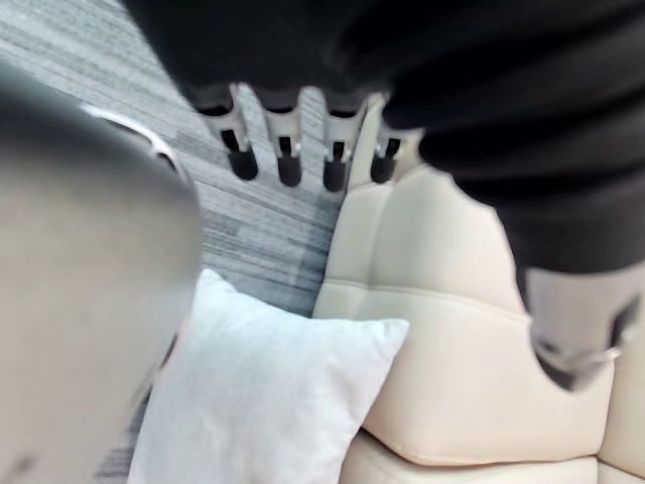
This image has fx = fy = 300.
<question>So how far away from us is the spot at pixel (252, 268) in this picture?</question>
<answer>That's 58.0 cm.</answer>
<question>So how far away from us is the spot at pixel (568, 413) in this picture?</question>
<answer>That's 41.8 cm.</answer>
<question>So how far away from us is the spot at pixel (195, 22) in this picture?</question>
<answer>That's 6.4 cm.</answer>
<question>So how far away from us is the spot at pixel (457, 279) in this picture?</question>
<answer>That's 34.6 cm.</answer>
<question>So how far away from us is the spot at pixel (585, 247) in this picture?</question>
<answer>That's 8.6 cm.</answer>
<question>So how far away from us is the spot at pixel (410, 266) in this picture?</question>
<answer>That's 38.5 cm.</answer>
